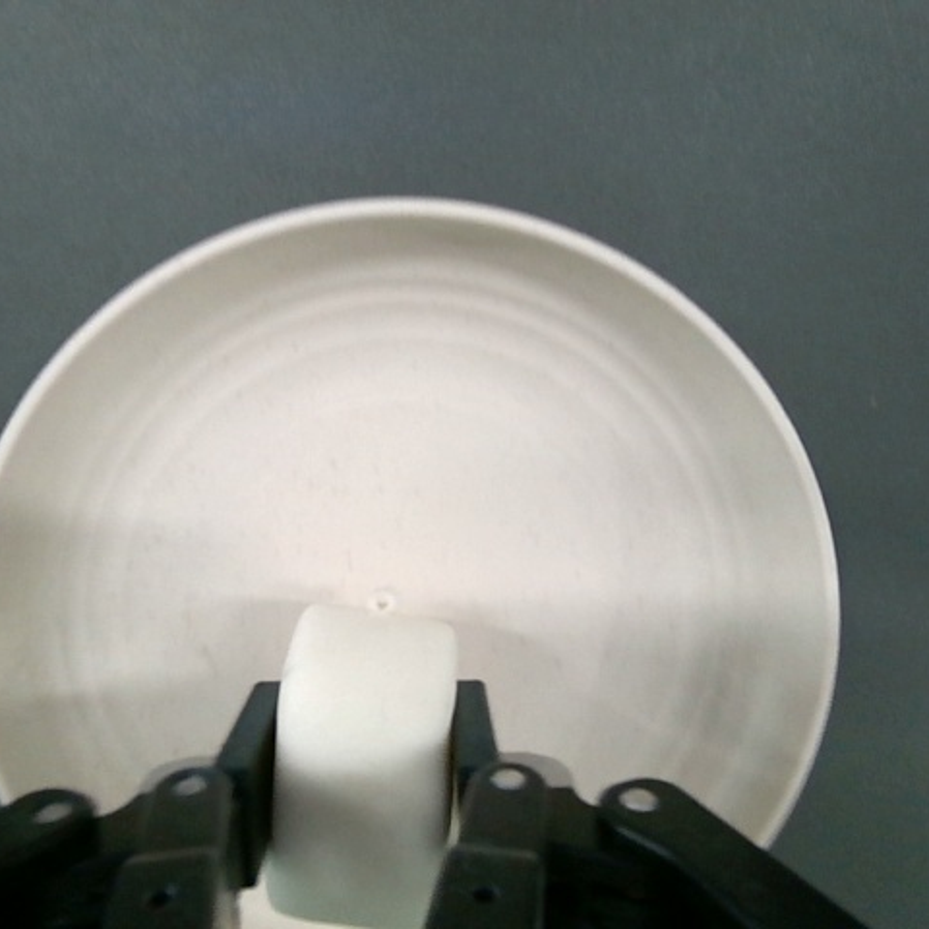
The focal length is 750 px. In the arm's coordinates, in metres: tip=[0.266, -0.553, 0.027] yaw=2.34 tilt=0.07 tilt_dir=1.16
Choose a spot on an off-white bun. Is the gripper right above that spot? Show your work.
Off-white bun: at (364, 777)
Spot straight below the gripper: (371, 756)
Error right in the picture: about 0.000 m
Error up in the picture: about 0.013 m (measured in the arm's xy plane; from this camera angle, the point appears below the landing spot)
Picture right, in the arm's axes = (cos(yaw), sin(yaw)) = (cos(2.34), sin(2.34)) = (-0.696, 0.718)
Picture up, in the arm's axes = (-sin(yaw), cos(yaw)) = (-0.718, -0.696)
Move = error right * picture right + error up * picture up = 0.000 * (-0.696, 0.718) + 0.013 * (-0.718, -0.696) = (-0.009, -0.009) m
Target = tip + move = (0.266, -0.553) + (-0.009, -0.009) = (0.257, -0.562) m
Length of the move = sqrt((-0.009)^2 + (-0.009)^2) = 0.013 m
Lined up (within 0.02 m)? 0.013 < 0.02, so yes
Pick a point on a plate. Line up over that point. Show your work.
Plate: at (395, 428)
Spot straight below the gripper: (371, 756)
Error right in the picture: about 0.007 m
Error up in the picture: about 0.069 m
Picture right, in the arm's axes = (cos(yaw), sin(yaw)) = (cos(2.34), sin(2.34)) = (-0.696, 0.718)
Picture up, in the arm's axes = (-sin(yaw), cos(yaw)) = (-0.718, -0.696)
Move = error right * picture right + error up * picture up = 0.007 * (-0.696, 0.718) + 0.069 * (-0.718, -0.696) = (-0.054, -0.043) m
Target = tip + move = (0.266, -0.553) + (-0.054, -0.043) = (0.212, -0.596) m
Length of the move = sqrt((-0.054)^2 + (-0.043)^2) = 0.069 m
Lined up to begin with (within 0.02 m)? 0.069 >= 0.02, so no
